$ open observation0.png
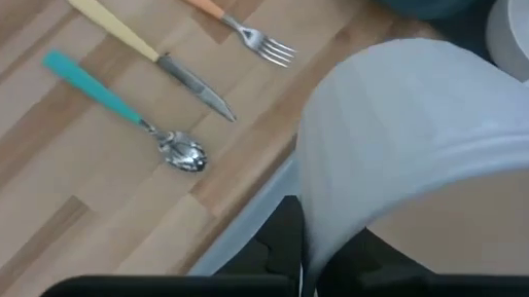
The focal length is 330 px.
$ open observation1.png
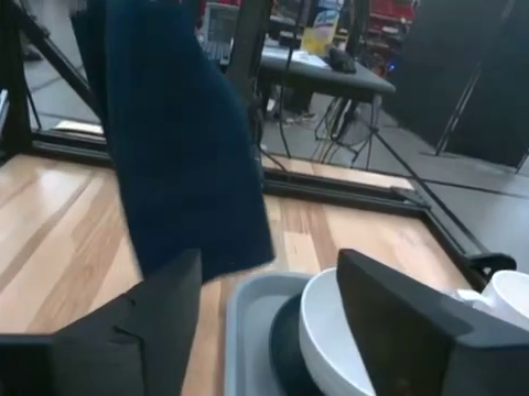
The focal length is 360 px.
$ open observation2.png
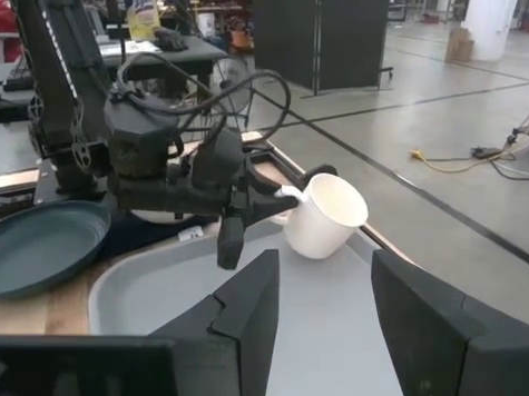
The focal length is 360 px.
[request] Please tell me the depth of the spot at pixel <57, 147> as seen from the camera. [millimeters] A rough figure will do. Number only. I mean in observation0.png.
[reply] 351
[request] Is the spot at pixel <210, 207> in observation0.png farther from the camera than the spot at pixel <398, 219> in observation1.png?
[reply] No.
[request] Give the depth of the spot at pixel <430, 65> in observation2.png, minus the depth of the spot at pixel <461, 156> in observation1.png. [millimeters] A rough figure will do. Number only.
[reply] 1257
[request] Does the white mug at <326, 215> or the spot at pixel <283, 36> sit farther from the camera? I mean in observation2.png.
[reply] spot at pixel <283, 36>
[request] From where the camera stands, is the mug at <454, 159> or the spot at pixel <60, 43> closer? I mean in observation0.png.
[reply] mug at <454, 159>
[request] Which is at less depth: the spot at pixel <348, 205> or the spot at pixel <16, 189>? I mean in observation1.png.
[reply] spot at pixel <16, 189>
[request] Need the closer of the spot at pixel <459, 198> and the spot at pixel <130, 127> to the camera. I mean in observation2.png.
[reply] spot at pixel <130, 127>
